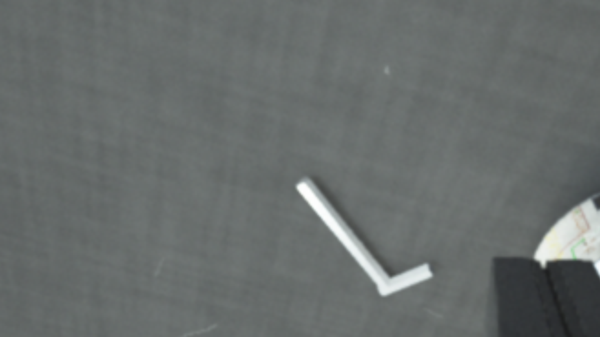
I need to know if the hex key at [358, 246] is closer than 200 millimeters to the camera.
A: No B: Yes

B

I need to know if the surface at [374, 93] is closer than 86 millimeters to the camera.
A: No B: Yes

A

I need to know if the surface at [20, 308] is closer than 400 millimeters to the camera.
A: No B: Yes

B

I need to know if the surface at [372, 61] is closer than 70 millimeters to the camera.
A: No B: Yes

A

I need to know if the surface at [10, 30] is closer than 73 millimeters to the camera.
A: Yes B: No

B

